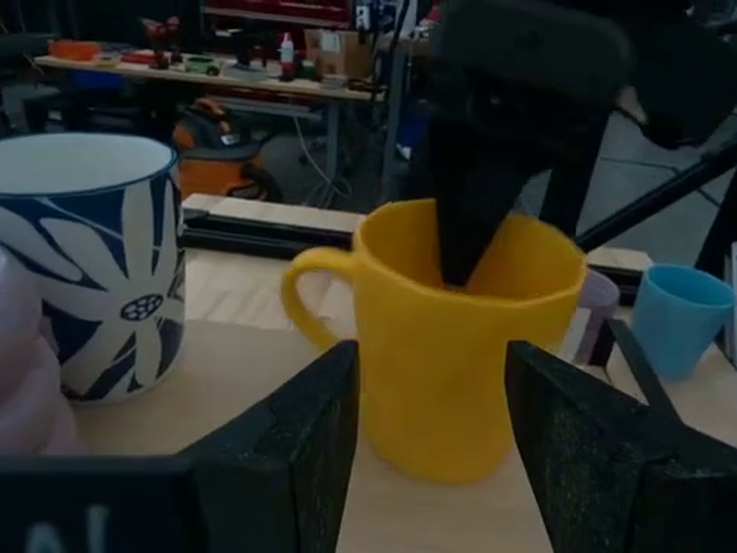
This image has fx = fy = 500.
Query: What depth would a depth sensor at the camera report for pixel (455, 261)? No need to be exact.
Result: 21 cm
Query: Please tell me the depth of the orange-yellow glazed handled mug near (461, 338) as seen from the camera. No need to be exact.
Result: 16 cm
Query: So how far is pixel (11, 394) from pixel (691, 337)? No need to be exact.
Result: 54 cm
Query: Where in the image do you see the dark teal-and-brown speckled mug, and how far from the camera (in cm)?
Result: dark teal-and-brown speckled mug not visible
